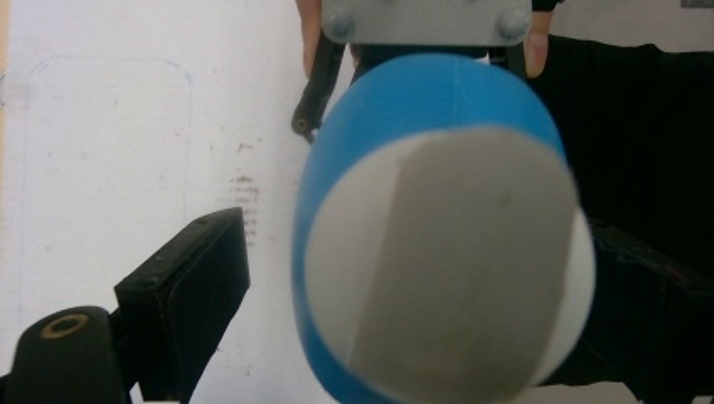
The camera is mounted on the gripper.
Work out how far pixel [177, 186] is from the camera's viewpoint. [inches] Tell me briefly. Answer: Pixel [177, 186] lies at roughly 15.0 inches from the camera.
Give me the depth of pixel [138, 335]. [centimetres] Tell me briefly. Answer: Pixel [138, 335] is at a depth of 6.4 centimetres.
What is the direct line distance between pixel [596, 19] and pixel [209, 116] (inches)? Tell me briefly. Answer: Measured point to point, pixel [596, 19] and pixel [209, 116] are 42.9 inches apart.
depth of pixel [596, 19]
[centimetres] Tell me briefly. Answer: Measured from the camera, pixel [596, 19] is 98.5 centimetres away.
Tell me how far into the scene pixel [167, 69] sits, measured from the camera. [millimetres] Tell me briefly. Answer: From where the picture was taken, pixel [167, 69] is about 380 millimetres away.
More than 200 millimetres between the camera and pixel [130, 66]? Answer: Yes.
